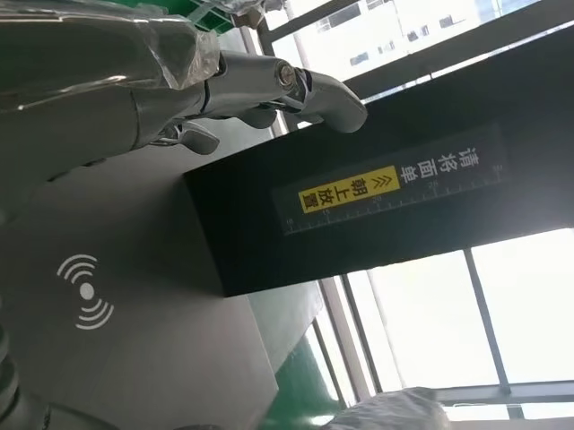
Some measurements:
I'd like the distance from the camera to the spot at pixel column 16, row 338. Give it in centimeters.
It's 20.7 centimeters away.
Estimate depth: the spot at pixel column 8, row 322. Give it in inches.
Roughly 8.0 inches from the viewpoint.
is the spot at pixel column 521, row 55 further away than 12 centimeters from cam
yes
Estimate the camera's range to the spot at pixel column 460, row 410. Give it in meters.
Approximately 2.100 meters.
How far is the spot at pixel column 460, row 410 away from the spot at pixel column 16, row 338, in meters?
Roughly 2.393 meters in a straight line.
